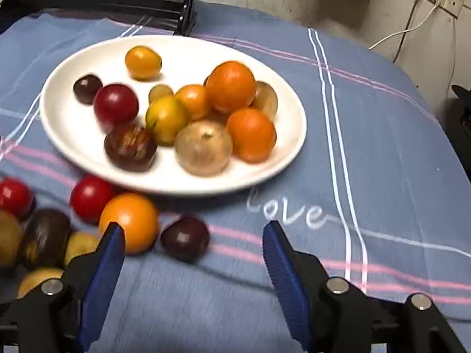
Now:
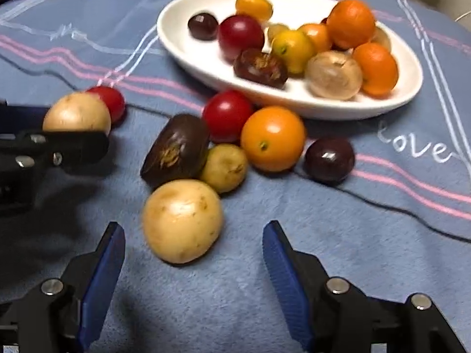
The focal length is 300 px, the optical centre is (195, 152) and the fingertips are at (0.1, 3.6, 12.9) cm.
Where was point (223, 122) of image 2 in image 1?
[86, 208]
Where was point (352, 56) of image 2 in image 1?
[226, 124]
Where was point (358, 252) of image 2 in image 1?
[205, 327]
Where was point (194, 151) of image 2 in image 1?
[51, 246]
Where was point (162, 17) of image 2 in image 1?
[48, 84]
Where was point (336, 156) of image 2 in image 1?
[189, 238]
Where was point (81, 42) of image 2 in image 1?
out of view
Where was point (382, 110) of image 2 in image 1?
[248, 184]
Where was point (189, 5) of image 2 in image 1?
[76, 66]
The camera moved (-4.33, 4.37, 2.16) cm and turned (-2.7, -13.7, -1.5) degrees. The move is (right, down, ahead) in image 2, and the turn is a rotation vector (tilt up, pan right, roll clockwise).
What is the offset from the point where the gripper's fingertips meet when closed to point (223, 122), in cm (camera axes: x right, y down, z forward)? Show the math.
Same point in image 1: (86, 208)
Lens distortion: small
With the camera's turn undone = (86, 208) rotated by (2.7, 13.7, 1.5) degrees = (161, 189)
Parallax in y = 189 - 122 = 67 px
Pixels from centre = 189 - 152 = 37 px
Depth = (focal length * move down - pixels from centre * move ahead) / parallax = (300 * 4.37 - 37 * 2.16) / 67 = (1311 - 79.92) / 67 = 1231.08 / 67 = 18.4 cm
Right of the camera = (x - centre x) * depth / focal length = (223 - 195) * 18.4 / 300 = 1.7 cm
Down from the camera = (y - centre y) * depth / focal length = (122 - 152) * 18.4 / 300 = -1.8 cm
From the fingertips = (right, down, depth) - fingertips = (1.7, -1.8, 18.4) - (0.1, 3.6, 12.9) = (1.6, -5.4, 5.5) cm
Between the fingers? no
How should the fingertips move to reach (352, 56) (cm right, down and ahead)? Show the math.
Same point in image 1: (226, 124)
Lens distortion: too large to triangulate
Depth ≈ 21.0 cm
Right of the camera ≈ 12.7 cm
Down from the camera ≈ -7.8 cm
From the fingertips = (right, down, depth) - fingertips = (12.7, -7.8, 21.0) - (0.1, 3.6, 12.9) = (12.6, -11.4, 8.1) cm
Between the fingers? no
